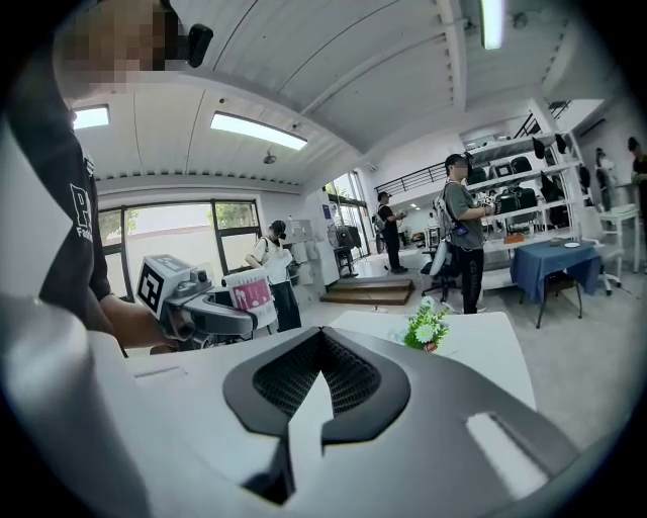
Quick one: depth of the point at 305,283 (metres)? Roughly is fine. approx. 3.02 metres
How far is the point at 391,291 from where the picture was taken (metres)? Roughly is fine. approx. 2.45 metres
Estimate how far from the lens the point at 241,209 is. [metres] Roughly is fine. approx. 2.98 metres
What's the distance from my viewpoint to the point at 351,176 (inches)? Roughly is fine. approx. 215 inches
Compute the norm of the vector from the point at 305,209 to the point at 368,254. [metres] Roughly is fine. approx. 2.89 metres
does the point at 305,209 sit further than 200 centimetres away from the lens yes
